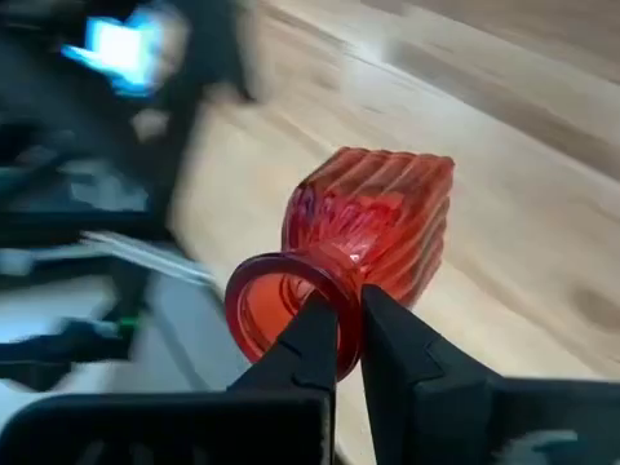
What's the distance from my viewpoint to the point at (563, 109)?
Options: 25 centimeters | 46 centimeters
25 centimeters
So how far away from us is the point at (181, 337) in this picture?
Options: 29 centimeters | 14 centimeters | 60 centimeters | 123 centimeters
60 centimeters
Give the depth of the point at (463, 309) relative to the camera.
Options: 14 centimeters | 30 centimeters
30 centimeters
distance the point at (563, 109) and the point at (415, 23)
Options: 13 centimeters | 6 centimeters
13 centimeters
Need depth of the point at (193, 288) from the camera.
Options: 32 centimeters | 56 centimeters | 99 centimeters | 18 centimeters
56 centimeters
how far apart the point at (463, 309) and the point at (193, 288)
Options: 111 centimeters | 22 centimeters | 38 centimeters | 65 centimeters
38 centimeters
